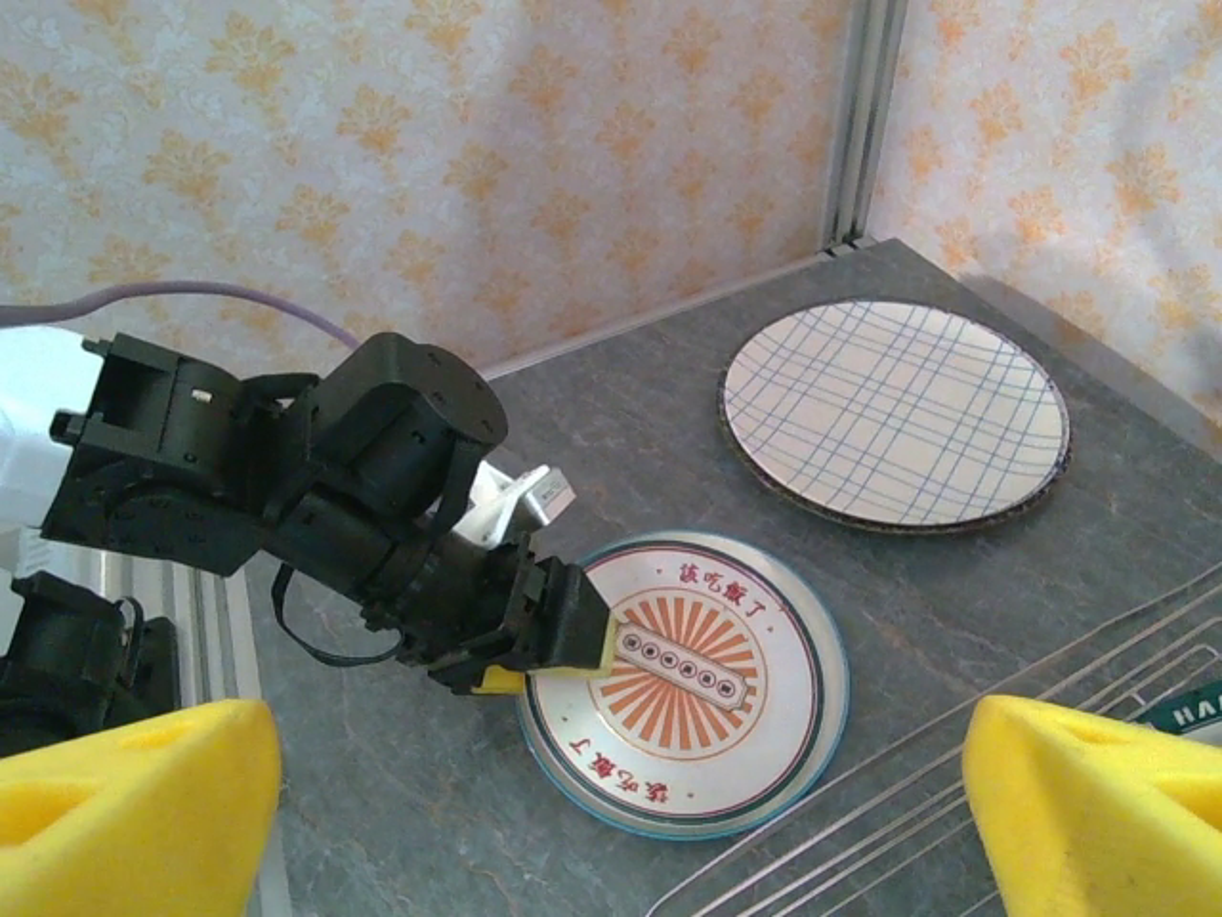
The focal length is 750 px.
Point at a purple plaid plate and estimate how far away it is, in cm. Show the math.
Location: (894, 409)
Opposite edges: (720, 416), (1068, 416)
Apparent size = 1068 - 720 = 348 px
True size: about 26.2 cm
Distance from the camera = focal length * true size / apparent size = 750 * 26.2 / 348 = 56.5 cm
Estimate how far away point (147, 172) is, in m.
0.543
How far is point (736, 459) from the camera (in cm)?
60.2
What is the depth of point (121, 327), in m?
0.608
